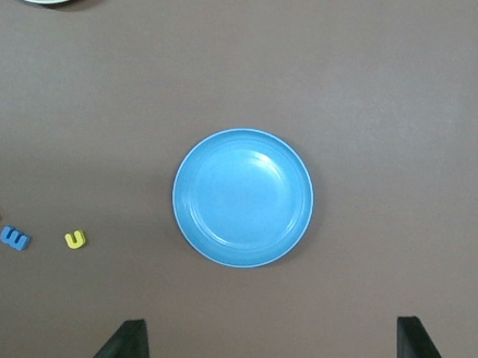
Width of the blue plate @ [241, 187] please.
~0.197 m.
